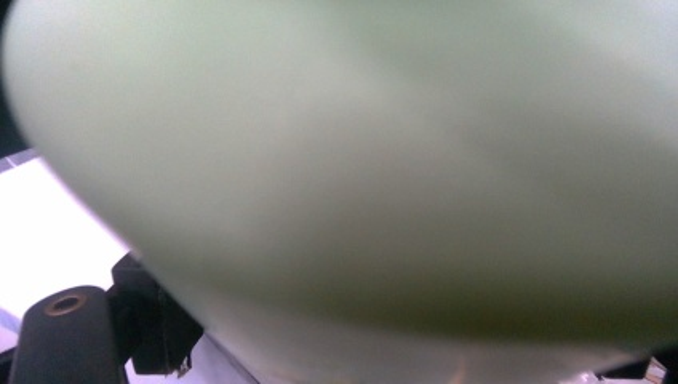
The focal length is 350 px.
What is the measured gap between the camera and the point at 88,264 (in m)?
0.29

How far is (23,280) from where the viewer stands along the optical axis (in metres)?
0.27

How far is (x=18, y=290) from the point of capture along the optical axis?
0.877 ft

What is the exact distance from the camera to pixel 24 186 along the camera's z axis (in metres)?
0.34
